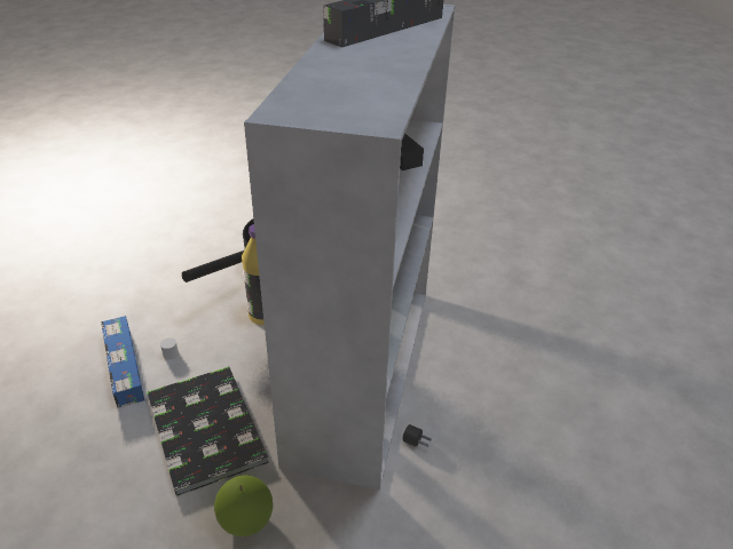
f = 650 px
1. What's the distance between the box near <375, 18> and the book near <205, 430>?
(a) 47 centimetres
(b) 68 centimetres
(b) 68 centimetres
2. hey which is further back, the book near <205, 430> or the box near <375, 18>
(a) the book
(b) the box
(a) the book
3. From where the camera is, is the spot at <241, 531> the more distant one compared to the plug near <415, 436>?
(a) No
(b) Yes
(a) No
